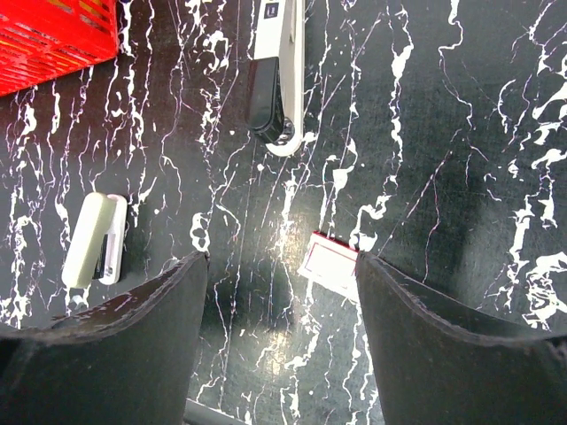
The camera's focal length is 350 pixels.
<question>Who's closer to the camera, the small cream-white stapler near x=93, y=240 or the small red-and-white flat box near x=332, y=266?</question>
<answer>small red-and-white flat box</answer>
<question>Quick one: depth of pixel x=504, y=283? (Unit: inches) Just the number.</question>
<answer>10.4</answer>
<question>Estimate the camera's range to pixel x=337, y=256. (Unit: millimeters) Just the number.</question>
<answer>301</answer>
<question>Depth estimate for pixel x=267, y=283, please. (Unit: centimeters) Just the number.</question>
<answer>33.8</answer>
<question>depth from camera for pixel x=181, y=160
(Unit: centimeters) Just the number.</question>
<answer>37.6</answer>
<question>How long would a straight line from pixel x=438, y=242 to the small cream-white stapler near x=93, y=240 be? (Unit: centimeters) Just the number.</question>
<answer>34.0</answer>
